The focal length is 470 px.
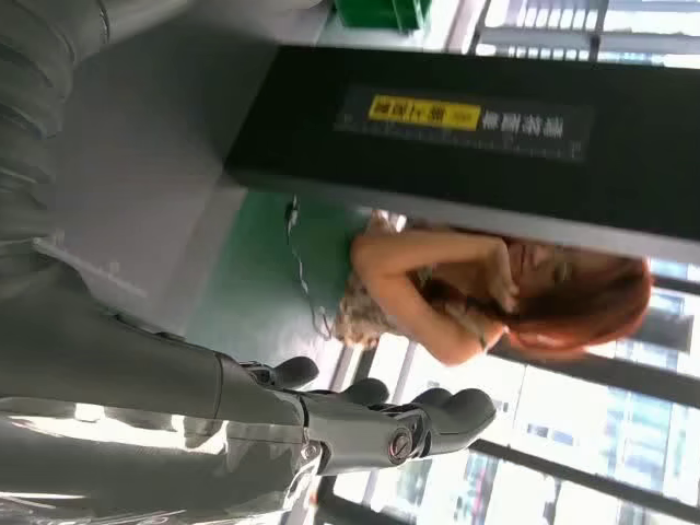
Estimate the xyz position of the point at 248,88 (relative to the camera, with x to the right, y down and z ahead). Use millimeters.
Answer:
(-80, -139, 381)

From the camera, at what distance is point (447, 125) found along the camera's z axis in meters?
0.330

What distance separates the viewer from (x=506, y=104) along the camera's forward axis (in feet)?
1.054

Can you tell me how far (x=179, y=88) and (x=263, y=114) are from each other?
76 mm

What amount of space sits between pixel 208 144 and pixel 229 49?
72mm

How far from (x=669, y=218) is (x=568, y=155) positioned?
7.1 cm

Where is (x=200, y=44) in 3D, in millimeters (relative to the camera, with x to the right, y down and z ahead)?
(-102, -150, 328)

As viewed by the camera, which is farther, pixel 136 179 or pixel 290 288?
pixel 290 288

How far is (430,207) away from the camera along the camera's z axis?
32.6cm

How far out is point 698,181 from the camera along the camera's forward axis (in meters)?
0.271

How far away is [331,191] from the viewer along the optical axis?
0.355 metres

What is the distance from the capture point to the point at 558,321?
593 mm

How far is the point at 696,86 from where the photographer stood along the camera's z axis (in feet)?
0.941

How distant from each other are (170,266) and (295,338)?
275 mm

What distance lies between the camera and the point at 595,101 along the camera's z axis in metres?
0.303

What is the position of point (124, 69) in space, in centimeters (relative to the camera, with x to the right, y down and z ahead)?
(-13.2, -11.3, 28.1)

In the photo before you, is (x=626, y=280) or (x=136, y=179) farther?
(x=626, y=280)

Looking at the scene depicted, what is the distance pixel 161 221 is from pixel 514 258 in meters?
0.463

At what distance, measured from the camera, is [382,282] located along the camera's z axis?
26.02 inches

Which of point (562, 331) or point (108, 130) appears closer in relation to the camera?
point (108, 130)

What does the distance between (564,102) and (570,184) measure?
6.0 centimetres
